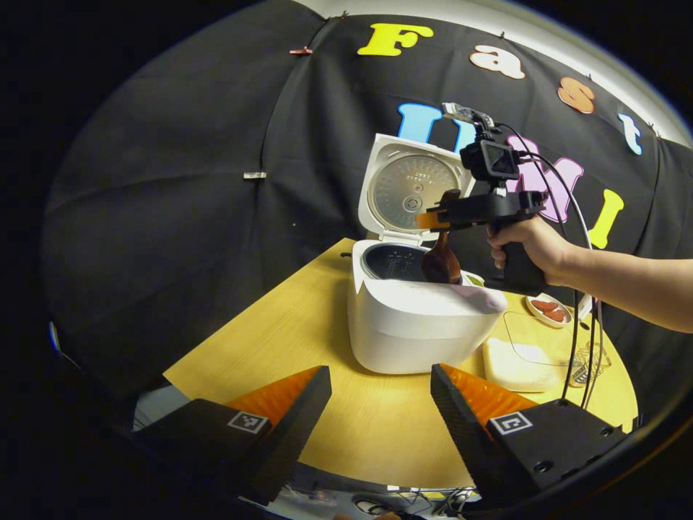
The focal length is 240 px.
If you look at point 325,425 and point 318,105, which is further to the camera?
point 318,105

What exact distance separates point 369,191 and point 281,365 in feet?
1.338

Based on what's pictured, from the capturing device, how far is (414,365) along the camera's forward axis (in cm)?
31.4

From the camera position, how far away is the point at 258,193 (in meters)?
0.862

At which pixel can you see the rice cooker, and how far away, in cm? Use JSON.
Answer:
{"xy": [413, 324], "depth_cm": 26.8}

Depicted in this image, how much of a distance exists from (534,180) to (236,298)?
1326 mm

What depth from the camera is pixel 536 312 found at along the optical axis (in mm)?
522

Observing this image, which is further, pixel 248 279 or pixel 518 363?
pixel 248 279

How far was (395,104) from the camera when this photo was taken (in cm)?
65.2

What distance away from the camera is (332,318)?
0.474m

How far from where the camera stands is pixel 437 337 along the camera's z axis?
0.279m

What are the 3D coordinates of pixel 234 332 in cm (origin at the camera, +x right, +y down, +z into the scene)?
(-21.6, 15.2, 38.3)

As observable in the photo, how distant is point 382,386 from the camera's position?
318 mm

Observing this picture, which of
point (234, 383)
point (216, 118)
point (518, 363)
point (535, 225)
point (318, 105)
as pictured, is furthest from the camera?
point (318, 105)

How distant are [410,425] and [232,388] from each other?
27.4 cm

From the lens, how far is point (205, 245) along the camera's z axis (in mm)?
725

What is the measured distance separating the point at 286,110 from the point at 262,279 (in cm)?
83.6

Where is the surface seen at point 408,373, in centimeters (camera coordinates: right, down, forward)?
(9.7, 21.1, 32.7)
